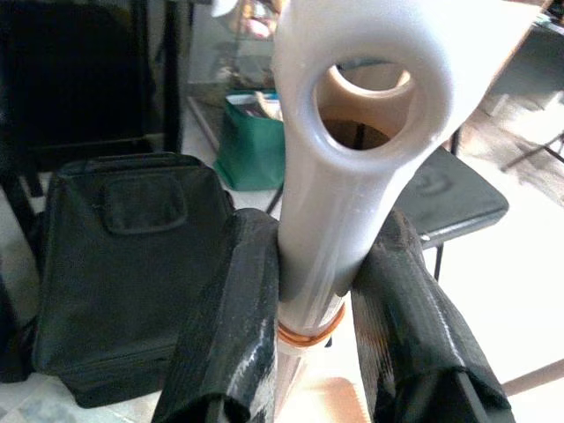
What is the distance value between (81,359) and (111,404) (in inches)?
9.65

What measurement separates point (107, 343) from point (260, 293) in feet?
2.032

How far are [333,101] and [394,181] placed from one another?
2.0cm

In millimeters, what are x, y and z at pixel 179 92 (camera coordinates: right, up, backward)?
(-256, 276, -865)

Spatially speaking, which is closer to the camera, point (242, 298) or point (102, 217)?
point (242, 298)

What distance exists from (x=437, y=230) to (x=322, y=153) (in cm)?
71.7

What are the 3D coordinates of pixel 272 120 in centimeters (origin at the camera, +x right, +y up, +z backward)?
(-3.7, 25.7, -105.9)

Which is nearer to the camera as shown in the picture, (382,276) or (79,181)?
(382,276)

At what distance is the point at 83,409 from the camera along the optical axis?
717mm

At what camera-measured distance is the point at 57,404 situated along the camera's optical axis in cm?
71.1

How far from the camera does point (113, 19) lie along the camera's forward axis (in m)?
0.820

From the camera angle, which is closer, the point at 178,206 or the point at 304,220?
the point at 304,220

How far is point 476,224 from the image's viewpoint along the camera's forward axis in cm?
77.1

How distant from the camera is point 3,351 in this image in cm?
66.8

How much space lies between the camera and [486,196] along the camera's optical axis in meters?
0.836

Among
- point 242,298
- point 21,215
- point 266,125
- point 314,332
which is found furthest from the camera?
point 266,125

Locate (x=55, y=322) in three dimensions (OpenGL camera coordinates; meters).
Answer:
(-0.374, -0.189, -0.577)

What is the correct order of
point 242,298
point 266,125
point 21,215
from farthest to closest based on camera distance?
point 266,125 → point 21,215 → point 242,298

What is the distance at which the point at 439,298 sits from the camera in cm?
6.3

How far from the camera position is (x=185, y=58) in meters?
0.818

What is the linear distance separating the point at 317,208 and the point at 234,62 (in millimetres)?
1216

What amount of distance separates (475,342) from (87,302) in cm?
68.5

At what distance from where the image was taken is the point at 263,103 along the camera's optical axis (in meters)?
1.151
